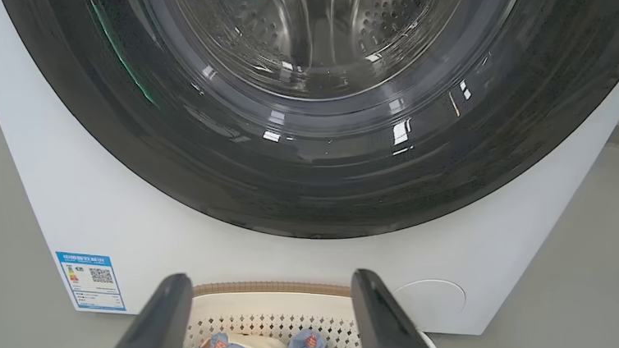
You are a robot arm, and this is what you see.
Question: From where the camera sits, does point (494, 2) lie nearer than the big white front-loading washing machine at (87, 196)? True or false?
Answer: true

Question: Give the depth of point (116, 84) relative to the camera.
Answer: 33.1 cm

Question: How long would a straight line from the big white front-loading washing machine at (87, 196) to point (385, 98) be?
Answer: 32.1 cm

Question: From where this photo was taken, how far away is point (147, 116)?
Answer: 34.6 cm

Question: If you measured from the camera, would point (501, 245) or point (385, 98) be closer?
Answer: point (385, 98)

